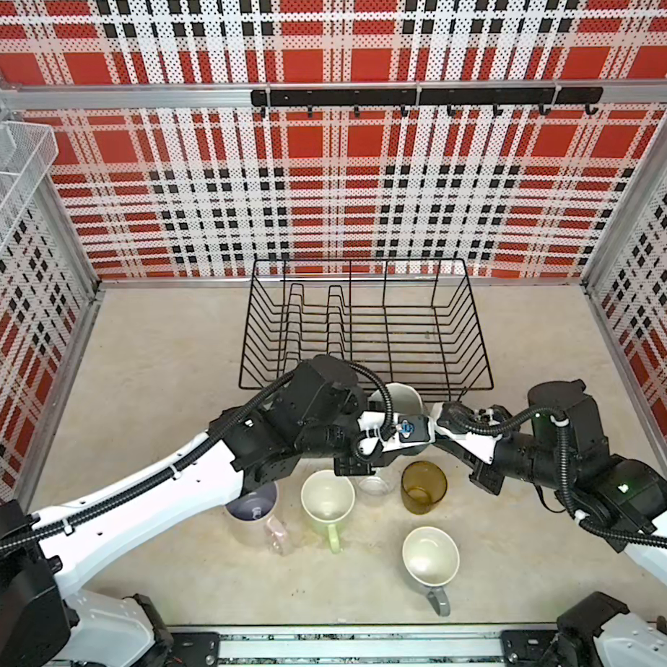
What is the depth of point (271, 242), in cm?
122.1
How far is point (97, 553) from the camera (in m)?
0.433
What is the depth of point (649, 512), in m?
0.507
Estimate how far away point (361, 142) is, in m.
1.011
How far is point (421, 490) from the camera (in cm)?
90.6
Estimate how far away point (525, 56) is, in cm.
88.4
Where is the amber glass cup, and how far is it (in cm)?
(424, 485), 90.1 cm
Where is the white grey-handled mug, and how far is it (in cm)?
(431, 556), 85.1 cm
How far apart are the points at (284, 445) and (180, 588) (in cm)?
42.8
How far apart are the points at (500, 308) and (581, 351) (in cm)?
18.9
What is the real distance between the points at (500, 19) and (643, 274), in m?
0.594
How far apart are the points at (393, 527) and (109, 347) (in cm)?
69.2
